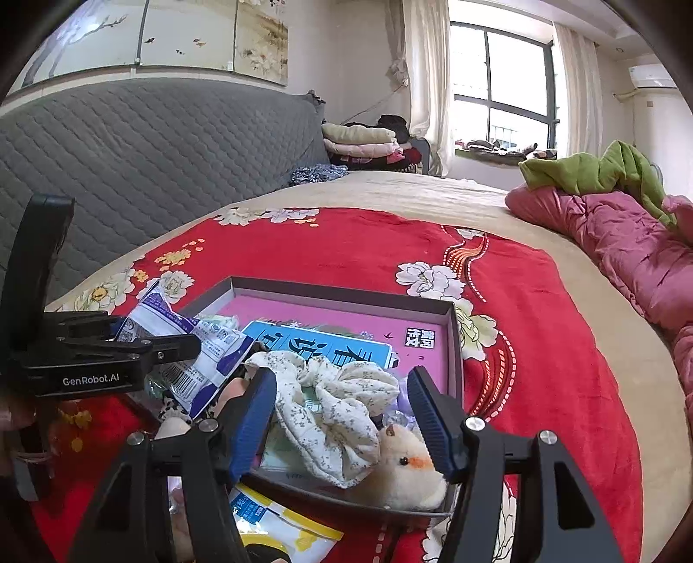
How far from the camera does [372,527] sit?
120mm

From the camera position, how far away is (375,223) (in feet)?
1.83

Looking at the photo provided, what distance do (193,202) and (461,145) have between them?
2.70 metres

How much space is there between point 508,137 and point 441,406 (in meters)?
3.75

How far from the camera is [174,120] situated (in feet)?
1.90

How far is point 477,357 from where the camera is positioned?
0.24m

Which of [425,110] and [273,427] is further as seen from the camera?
[425,110]

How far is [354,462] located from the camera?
11.8 cm

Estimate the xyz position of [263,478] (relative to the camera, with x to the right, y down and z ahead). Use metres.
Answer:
(-0.046, 0.099, 0.122)

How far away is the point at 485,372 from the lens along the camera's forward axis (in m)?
0.22

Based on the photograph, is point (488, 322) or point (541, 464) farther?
point (488, 322)

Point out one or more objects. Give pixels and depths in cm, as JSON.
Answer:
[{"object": "cream scrunchie", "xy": [334, 403], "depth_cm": 13.2}, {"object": "grey tray", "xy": [342, 296], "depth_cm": 32.2}, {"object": "pale yellow plush chick", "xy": [412, 472], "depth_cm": 12.0}]

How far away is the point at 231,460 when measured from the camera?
0.205 ft

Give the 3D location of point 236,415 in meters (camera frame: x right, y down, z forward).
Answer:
(-0.037, 0.038, 0.079)

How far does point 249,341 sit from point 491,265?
0.41 meters

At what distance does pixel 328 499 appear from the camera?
0.11 m

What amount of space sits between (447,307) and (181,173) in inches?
33.99
